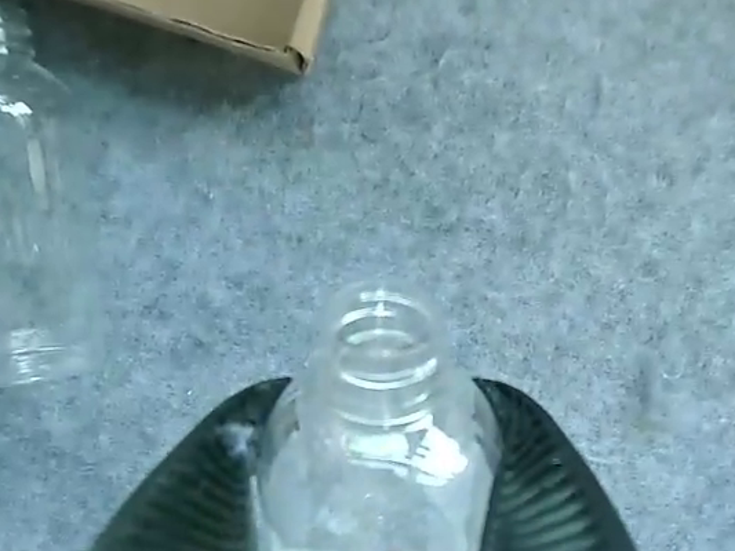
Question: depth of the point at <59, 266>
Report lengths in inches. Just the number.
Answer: 8.6

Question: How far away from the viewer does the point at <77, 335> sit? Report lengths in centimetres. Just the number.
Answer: 22.4

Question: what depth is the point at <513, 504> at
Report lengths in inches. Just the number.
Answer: 3.5

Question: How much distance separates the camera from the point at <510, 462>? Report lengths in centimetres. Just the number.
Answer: 9.7

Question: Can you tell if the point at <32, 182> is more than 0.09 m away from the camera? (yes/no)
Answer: Yes.

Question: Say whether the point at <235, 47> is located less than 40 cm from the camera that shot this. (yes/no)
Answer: Yes.

